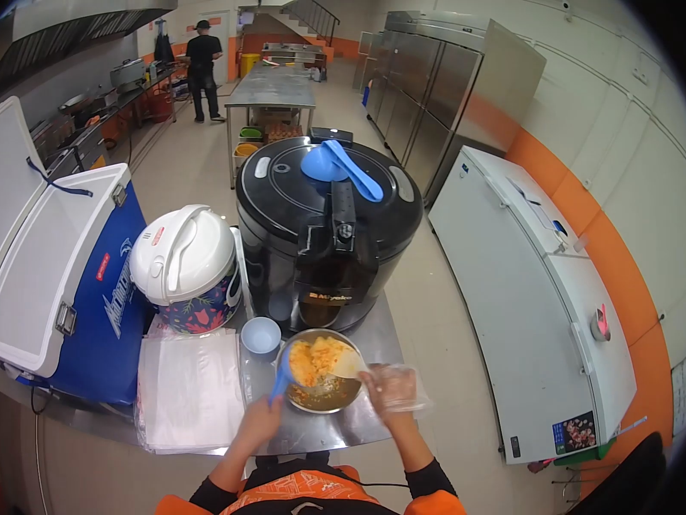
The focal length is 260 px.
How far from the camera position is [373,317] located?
2.526 ft

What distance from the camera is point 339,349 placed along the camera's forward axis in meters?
0.48

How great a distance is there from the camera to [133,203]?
471mm

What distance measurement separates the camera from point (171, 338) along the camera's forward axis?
1.790 ft

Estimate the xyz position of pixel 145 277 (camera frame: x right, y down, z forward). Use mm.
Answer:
(-379, 34, 401)

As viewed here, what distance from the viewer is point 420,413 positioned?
1299mm

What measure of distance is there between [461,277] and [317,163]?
1667 mm

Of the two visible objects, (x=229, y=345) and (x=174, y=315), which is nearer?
(x=174, y=315)

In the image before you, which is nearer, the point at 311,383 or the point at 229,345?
the point at 311,383

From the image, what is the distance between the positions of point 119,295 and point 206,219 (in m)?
0.27

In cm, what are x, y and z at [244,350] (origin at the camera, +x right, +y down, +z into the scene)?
(-24.4, 23.4, 59.7)

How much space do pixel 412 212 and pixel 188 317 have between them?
0.51 meters

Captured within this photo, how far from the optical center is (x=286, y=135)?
2022mm

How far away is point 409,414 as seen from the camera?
35.4 centimetres

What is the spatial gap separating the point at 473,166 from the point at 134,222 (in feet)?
6.54

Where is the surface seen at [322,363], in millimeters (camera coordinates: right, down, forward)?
(-36, 203, 476)

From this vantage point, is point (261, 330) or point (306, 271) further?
point (261, 330)

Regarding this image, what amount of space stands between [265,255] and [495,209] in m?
1.54

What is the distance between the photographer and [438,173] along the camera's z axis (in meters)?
2.10

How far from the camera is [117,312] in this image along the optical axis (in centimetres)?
38.9

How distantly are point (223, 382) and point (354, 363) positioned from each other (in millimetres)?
314
